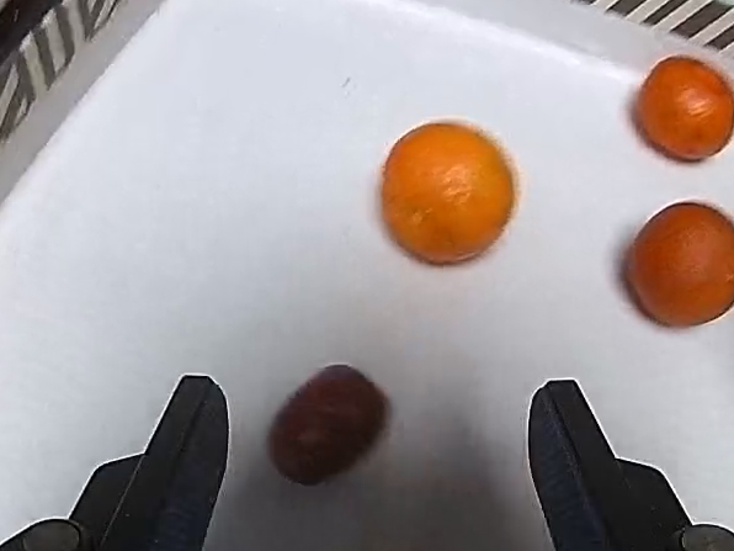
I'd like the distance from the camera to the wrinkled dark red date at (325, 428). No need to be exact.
approx. 153 mm
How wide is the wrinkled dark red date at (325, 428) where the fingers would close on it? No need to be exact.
approx. 28 mm
